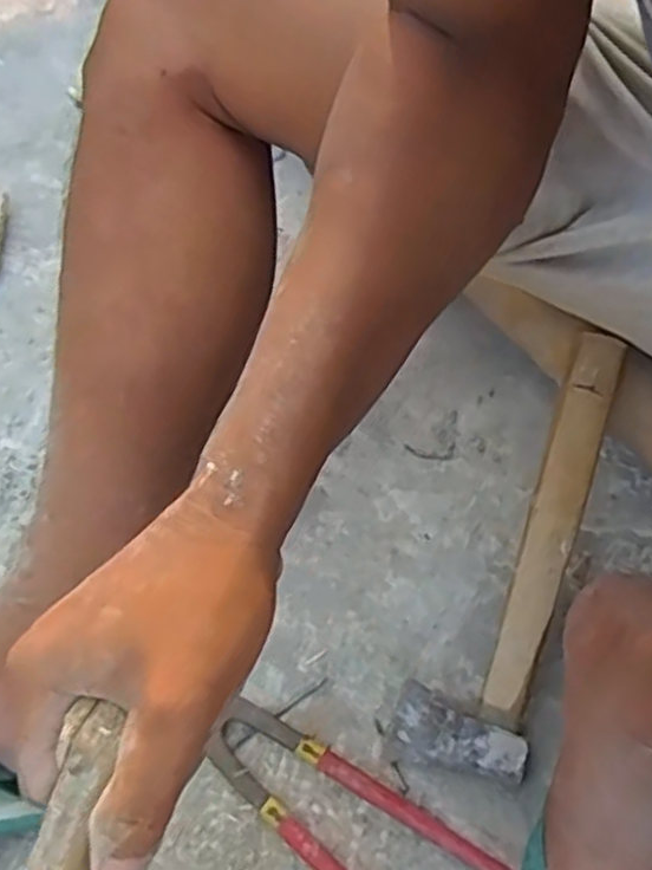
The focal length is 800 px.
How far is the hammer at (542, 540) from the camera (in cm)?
54.4
